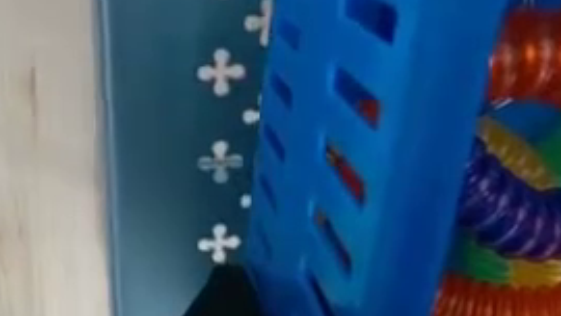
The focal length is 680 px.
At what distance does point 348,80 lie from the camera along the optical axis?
74 millimetres

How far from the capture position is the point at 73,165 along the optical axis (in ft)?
0.879

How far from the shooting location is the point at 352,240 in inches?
2.63

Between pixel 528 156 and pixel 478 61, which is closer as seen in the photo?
pixel 478 61

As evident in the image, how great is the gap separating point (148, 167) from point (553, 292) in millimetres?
84

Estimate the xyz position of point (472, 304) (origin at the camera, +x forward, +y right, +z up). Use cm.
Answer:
(14.1, 3.8, -3.0)

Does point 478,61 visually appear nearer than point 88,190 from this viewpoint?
Yes

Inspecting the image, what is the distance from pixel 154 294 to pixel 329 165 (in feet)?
0.210

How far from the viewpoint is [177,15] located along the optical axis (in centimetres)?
10.9

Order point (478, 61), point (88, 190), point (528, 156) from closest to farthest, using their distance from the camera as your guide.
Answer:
point (478, 61)
point (528, 156)
point (88, 190)

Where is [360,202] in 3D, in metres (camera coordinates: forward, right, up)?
(0.066, 0.007, -0.004)

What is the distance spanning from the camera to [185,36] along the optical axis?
0.111 metres

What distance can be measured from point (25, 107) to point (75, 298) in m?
0.089

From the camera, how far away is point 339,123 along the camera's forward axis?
73 millimetres

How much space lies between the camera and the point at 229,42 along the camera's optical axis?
113 mm

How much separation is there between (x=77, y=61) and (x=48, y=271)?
9.3 centimetres

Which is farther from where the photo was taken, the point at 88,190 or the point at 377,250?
the point at 88,190

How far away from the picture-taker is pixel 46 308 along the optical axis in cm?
28.5

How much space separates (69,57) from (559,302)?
7.49 inches

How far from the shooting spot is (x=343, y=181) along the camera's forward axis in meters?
0.070

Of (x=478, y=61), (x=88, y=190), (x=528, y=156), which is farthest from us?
(x=88, y=190)

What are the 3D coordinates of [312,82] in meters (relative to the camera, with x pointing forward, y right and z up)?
(0.083, 0.004, 0.009)
